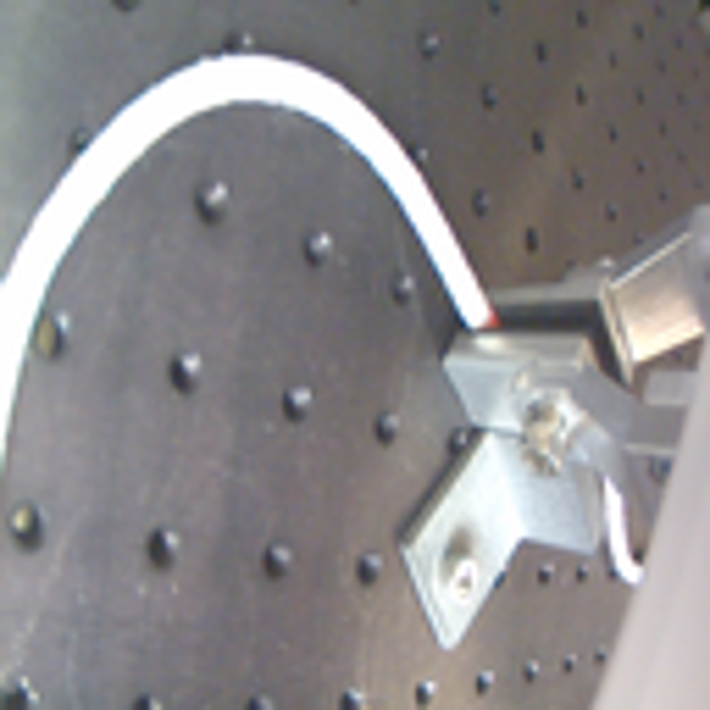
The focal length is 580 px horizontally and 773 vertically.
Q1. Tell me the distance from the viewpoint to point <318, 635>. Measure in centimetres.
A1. 12.1 cm

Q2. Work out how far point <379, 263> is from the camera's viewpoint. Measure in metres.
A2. 0.131 m

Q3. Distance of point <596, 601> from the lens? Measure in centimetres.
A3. 19.6 cm

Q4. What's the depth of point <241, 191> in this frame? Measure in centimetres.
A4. 11.0 cm

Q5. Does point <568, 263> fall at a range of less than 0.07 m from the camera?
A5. no

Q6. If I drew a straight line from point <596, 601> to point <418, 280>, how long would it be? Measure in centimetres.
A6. 12.5 cm

